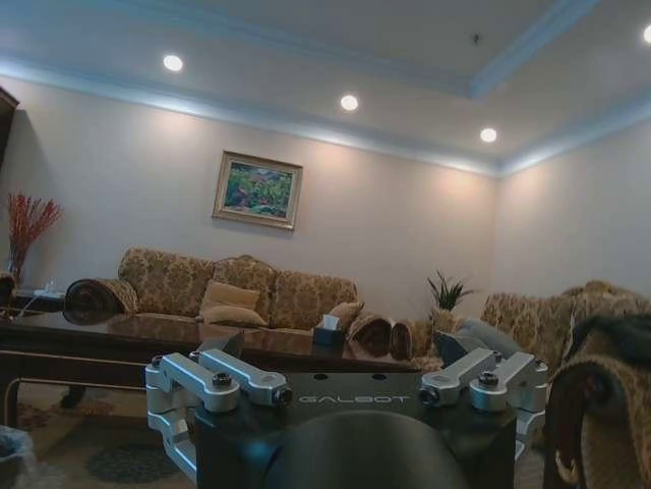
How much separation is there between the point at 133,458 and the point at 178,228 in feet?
7.78

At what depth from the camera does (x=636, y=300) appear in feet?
6.31

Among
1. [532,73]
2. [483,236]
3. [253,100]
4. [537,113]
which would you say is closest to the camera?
[532,73]

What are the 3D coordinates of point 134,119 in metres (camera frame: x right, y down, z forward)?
(-1.735, -1.198, 3.706)

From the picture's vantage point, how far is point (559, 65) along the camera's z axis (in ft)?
9.07

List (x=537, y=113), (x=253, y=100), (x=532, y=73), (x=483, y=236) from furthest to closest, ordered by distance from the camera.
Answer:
(x=483, y=236) → (x=253, y=100) → (x=537, y=113) → (x=532, y=73)

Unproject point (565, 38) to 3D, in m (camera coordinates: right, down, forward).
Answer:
(1.555, -1.331, 2.506)

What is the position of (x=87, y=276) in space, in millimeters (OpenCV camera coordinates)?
(-2014, 250, 3436)

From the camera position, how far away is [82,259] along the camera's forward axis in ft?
11.38

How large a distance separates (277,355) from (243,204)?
242.8cm

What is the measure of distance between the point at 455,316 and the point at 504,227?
197.0cm

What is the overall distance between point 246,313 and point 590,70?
2978mm

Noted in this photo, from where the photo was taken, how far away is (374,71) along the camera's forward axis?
3.10m

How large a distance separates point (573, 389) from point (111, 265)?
3483 millimetres

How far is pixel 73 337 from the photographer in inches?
58.15

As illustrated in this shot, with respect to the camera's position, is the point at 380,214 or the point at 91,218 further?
the point at 380,214

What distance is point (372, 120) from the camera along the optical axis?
3988mm

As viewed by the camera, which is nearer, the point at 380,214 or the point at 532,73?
the point at 532,73

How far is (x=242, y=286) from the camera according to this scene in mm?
3454

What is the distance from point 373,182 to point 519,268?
5.502 ft

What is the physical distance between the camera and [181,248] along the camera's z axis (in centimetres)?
366.8

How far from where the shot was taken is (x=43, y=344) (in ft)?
4.81

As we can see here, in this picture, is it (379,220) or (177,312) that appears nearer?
(177,312)
